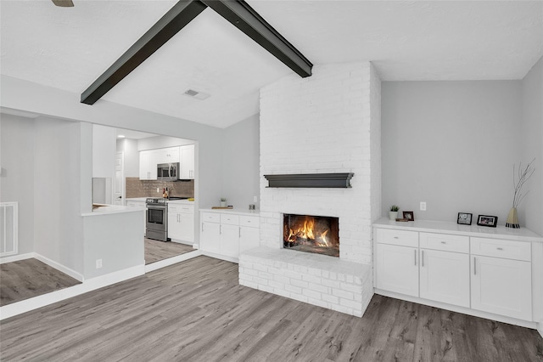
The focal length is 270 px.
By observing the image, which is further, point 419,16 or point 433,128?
point 433,128

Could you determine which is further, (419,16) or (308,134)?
(308,134)

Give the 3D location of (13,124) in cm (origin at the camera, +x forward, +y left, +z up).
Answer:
(448, 432, 94)

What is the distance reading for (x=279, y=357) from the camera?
2.21 metres

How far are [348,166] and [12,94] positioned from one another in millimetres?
3803

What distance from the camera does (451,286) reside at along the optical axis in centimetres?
292

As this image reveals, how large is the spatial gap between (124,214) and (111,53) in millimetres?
2218

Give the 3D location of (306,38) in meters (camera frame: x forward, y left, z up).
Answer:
(2.88, -0.38, 1.53)

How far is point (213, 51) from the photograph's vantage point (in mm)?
3039

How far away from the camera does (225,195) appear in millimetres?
5613

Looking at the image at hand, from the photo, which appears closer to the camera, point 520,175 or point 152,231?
point 520,175

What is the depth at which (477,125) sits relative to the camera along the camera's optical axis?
3.38m

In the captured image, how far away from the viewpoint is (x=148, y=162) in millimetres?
7043

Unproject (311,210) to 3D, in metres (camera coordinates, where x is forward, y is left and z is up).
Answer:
(3.69, -0.55, -0.40)

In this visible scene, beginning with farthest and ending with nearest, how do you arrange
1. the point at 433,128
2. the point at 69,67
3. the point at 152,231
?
the point at 152,231 → the point at 433,128 → the point at 69,67

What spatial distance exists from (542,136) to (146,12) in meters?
3.93

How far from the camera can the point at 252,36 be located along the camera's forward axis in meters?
2.62

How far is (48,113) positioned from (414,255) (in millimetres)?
4543

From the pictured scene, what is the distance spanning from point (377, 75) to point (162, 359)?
3.94m

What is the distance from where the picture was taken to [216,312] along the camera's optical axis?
9.68ft

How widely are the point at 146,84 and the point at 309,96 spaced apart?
215 centimetres

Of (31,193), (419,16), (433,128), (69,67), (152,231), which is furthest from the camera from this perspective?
(152,231)

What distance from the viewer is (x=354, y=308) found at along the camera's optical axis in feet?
9.48
